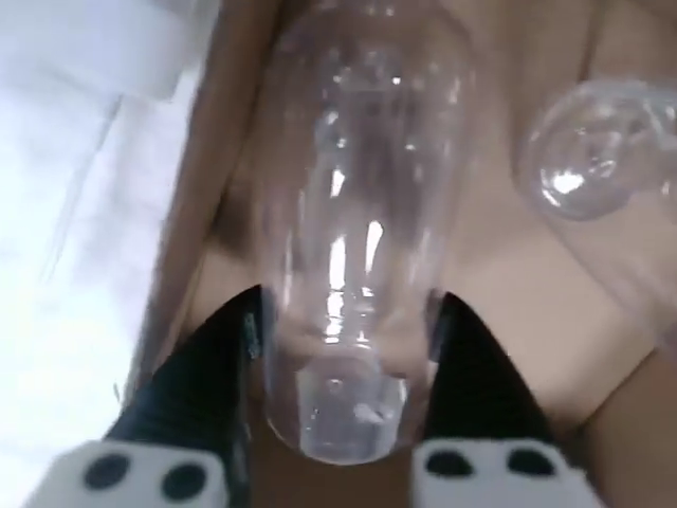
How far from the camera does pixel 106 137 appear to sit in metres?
0.117

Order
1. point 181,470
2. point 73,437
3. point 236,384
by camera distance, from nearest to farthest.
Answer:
point 181,470, point 236,384, point 73,437

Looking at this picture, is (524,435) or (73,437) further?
(73,437)

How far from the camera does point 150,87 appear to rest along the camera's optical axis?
110 mm

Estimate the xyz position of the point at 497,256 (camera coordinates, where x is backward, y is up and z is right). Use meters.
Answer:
(-0.173, -0.001, 0.054)

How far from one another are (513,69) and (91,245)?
129mm

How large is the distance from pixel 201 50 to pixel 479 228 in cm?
10.5

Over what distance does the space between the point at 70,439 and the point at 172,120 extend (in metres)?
0.118

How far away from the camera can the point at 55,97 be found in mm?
112

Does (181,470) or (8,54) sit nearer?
(181,470)

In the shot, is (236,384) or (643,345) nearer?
(236,384)

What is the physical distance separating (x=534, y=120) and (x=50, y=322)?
0.157 m

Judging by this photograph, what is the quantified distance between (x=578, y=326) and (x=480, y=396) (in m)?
0.114

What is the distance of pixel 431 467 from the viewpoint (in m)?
0.074

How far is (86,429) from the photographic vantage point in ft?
0.527

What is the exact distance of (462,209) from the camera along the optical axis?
16.3cm

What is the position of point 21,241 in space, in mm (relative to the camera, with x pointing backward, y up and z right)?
(-127, 3, -87)

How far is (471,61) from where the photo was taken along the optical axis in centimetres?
13.8

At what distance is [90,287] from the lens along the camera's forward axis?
0.135 m

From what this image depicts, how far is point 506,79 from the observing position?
14.2 centimetres

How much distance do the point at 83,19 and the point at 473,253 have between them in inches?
5.27

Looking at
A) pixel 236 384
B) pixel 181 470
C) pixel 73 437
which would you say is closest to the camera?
pixel 181 470

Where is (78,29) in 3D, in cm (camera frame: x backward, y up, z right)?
(-10.5, 5.0, -6.0)
